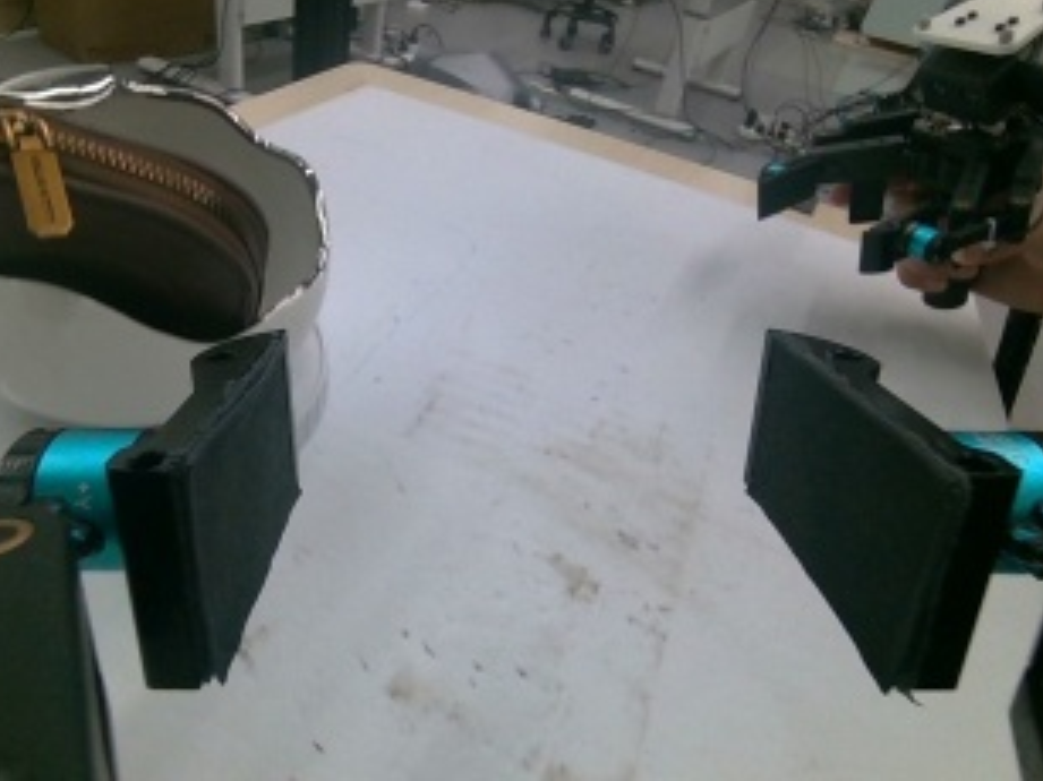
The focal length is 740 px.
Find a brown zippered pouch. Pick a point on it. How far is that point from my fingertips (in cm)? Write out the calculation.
Where the fingertips would meet: at (521, 422), depth ≈ 11.4 cm
Brown zippered pouch: at (86, 212), depth ≈ 19.0 cm
Forward = object depth - fingertip depth = 19.0 - 11.4 = 7.6 cm
Right of the fingertips ≈ -10.6 cm
Down from the fingertips ≈ -4.9 cm
Total distance = sqrt(forward^2 + right^2 + down^2) = sqrt(7.6^2 + (-10.6)^2 + (-4.9)^2) = 13.9 cm
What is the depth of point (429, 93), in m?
0.715
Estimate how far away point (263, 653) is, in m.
0.224
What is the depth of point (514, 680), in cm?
23.0
